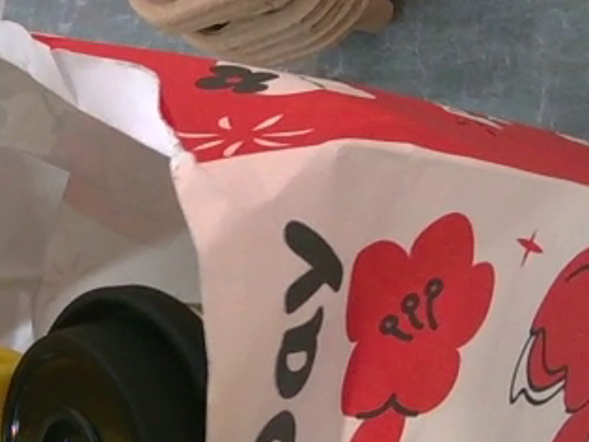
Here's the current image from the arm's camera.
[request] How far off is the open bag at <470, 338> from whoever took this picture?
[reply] The open bag at <470, 338> sits about 5.7 inches away.
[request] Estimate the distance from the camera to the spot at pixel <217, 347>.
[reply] It's 3.8 inches away.
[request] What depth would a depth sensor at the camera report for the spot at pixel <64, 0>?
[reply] The camera is 23.2 inches from the spot at pixel <64, 0>.
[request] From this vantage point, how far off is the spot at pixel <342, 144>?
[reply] That's 4.4 inches.
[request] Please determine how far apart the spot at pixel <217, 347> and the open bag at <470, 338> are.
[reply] Approximately 2.6 inches.
